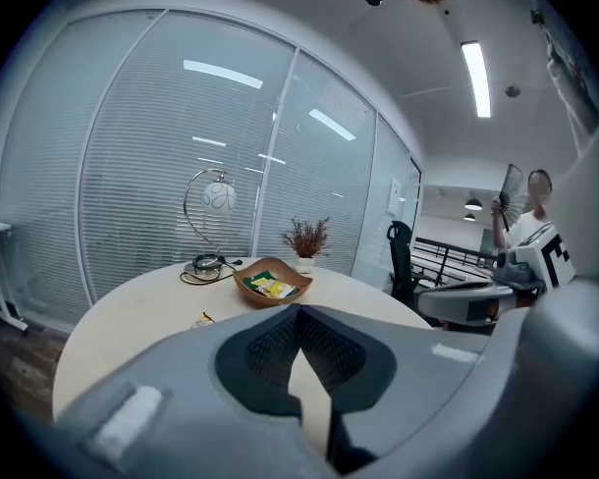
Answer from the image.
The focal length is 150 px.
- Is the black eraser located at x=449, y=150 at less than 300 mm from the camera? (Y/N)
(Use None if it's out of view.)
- None
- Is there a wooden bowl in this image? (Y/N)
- Y
